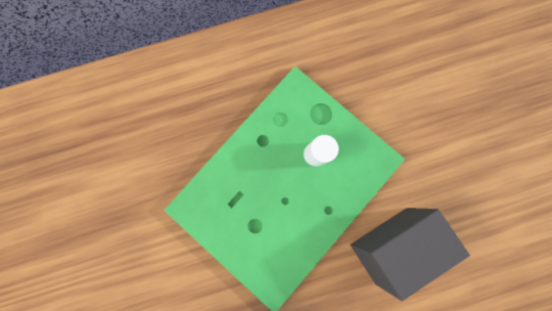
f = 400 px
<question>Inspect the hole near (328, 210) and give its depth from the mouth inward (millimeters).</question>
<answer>5</answer>
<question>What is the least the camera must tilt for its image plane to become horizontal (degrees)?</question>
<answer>8</answer>
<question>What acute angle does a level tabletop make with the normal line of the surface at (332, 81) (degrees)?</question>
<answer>90</answer>
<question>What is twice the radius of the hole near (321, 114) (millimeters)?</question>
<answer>23</answer>
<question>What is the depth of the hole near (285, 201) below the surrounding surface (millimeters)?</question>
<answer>5</answer>
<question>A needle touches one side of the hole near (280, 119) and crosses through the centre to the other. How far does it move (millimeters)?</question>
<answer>15</answer>
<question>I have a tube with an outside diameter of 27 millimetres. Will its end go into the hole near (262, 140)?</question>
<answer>no</answer>
